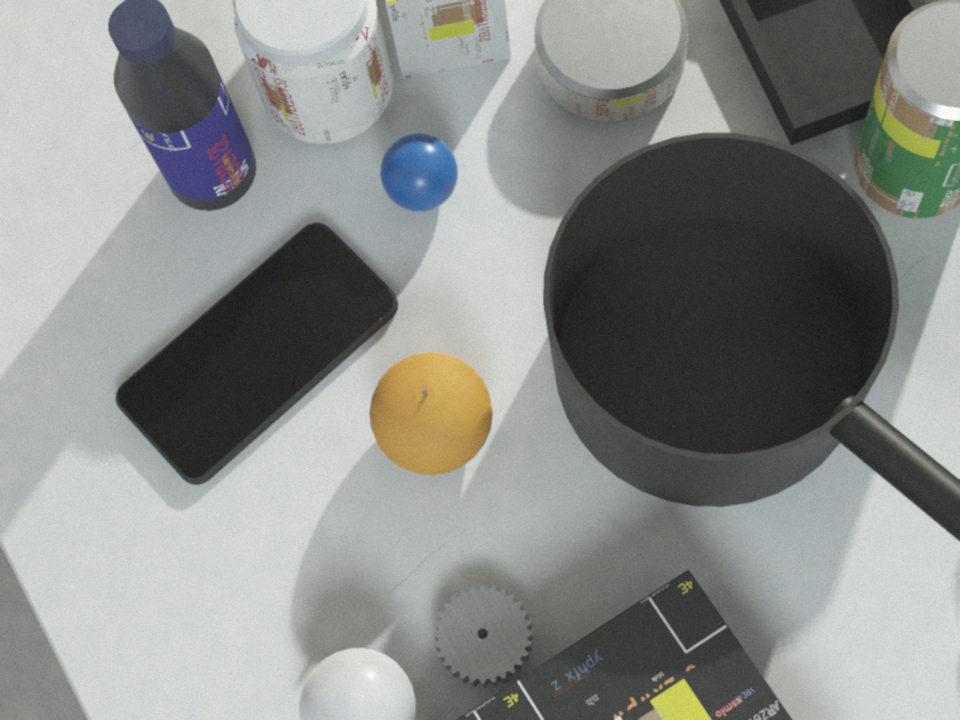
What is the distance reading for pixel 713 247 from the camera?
0.910 m

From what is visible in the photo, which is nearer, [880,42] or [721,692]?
[721,692]

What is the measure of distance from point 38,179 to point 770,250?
41.6cm

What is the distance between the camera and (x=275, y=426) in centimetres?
89.8

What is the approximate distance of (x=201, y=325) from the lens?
91.1 cm

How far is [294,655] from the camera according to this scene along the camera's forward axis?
85.5 centimetres

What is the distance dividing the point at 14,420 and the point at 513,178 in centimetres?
30.5

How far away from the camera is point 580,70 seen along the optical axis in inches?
36.12

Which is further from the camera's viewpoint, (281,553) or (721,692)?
(281,553)

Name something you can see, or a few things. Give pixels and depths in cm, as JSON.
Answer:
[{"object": "ball", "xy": [419, 172], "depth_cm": 89.7}, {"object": "phone", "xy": [256, 352], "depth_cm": 90.4}]

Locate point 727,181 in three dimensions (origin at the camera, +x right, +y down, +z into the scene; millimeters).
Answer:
(129, -93, 874)

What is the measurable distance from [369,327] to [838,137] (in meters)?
0.282

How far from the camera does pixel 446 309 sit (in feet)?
2.996

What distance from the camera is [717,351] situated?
890 millimetres

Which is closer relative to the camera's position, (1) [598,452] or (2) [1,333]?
(1) [598,452]

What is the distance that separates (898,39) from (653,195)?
0.148 meters

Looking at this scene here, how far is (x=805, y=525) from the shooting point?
0.859m

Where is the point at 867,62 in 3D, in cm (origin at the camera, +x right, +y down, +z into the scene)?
(21.8, -16.8, 94.2)
